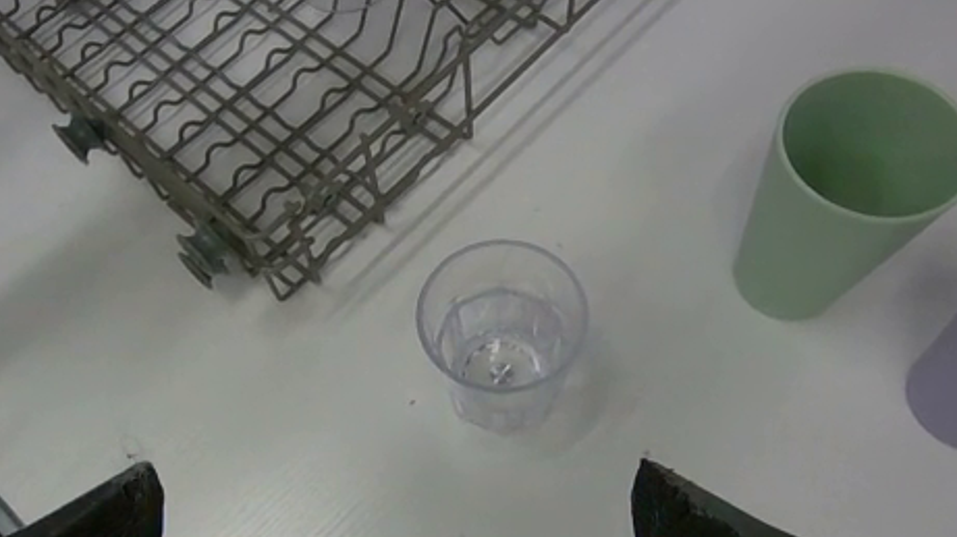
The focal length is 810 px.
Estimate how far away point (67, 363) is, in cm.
50.9
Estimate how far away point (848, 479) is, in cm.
43.4
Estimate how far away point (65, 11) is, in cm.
61.8
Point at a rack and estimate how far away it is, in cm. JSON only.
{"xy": [279, 119], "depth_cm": 55.8}
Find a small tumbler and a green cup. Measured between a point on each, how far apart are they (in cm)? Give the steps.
Small tumbler: at (501, 312), depth: about 47.8 cm
Green cup: at (875, 152), depth: about 41.2 cm
Offset in the image plane: about 20.0 cm
Depth offset = 47.8 - 41.2 = 6.6 cm
Total distance = sqrt(offset in the image plane^2 + depth offset^2) = sqrt(20.0^2 + 6.6^2) = 21.1 cm
